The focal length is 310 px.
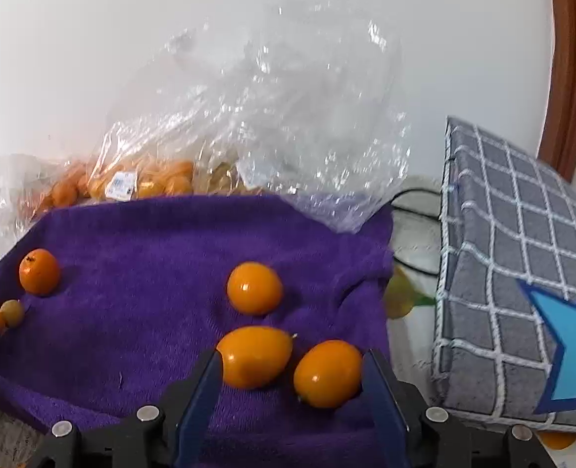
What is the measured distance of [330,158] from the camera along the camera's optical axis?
0.822ft

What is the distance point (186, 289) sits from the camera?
21.1 centimetres

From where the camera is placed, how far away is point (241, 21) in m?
0.339

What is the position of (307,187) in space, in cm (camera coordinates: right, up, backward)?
(1.6, 3.8, -24.9)

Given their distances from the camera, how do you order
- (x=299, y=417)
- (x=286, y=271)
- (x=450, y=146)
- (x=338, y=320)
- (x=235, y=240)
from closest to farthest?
1. (x=299, y=417)
2. (x=338, y=320)
3. (x=286, y=271)
4. (x=235, y=240)
5. (x=450, y=146)

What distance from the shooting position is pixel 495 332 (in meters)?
0.150

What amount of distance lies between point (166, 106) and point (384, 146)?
0.288m

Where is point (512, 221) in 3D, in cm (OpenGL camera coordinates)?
(20.2, 1.9, -22.2)

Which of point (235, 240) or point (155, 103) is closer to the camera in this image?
point (235, 240)

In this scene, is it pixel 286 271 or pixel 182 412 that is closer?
pixel 182 412

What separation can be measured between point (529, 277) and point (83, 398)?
32.6 cm

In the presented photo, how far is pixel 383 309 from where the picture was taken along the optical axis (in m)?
0.155

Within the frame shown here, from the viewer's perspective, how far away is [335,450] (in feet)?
0.299

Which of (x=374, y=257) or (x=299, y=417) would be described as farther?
(x=374, y=257)

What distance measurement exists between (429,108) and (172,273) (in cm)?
40.2

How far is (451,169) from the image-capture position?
27.4 centimetres

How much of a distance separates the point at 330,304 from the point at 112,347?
0.146 m

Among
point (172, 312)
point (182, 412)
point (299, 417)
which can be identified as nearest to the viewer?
point (182, 412)

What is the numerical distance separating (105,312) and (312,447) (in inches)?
6.97

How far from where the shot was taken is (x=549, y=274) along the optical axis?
0.602 ft

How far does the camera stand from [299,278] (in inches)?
8.42

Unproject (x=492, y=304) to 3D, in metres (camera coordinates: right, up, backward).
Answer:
(0.142, -0.044, -0.174)

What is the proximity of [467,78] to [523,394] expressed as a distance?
42.6 centimetres
